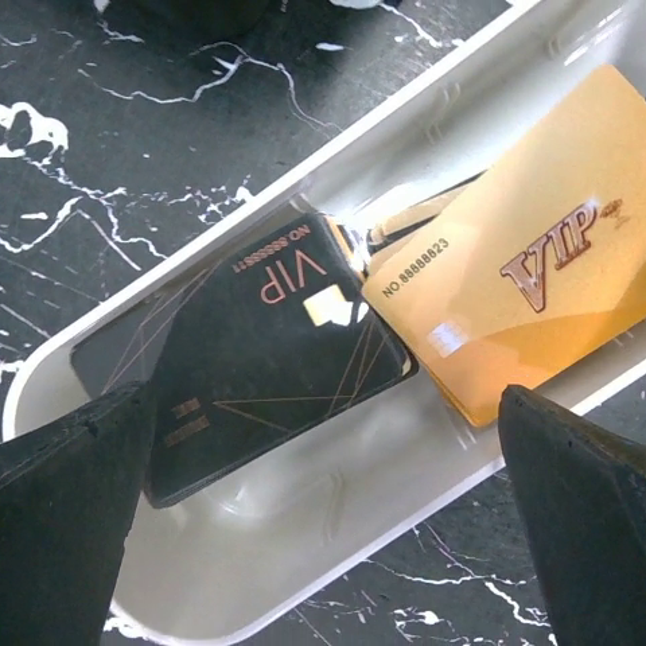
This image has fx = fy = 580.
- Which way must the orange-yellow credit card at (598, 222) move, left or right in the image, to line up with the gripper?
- left
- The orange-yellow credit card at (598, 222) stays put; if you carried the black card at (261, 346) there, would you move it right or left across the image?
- right
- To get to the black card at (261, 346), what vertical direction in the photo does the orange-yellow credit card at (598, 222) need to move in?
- down
